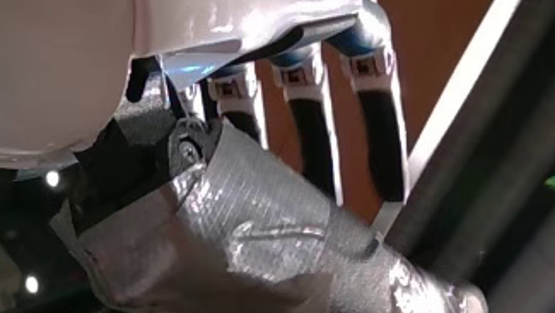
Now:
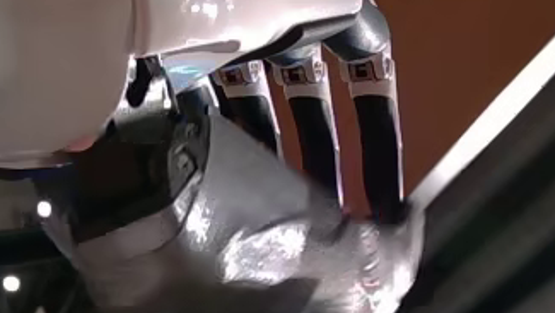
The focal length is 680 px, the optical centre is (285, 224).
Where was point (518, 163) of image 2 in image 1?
[481, 122]
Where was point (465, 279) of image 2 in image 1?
[460, 247]
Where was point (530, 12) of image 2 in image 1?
out of view
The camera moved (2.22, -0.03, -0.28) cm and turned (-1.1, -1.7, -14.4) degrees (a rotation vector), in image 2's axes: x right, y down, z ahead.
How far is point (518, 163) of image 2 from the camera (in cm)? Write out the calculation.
In image 1: (481, 122)
Lens distortion: small
Corrected for the turn = (481, 122) rotated by (1.1, 1.7, 14.4) degrees = (525, 163)
Parallax in x = 525 - 518 = 7 px, too small to triangulate
Depth by eye ≈ 227.0 cm
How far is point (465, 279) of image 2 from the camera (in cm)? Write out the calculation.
In image 1: (460, 247)
Lens distortion: small
Corrected for the turn = (460, 247) rotated by (1.1, 1.7, 14.4) degrees = (472, 280)
Parallax in x = 472 - 465 = 7 px, too small to triangulate
Depth by eye ≈ 239.8 cm
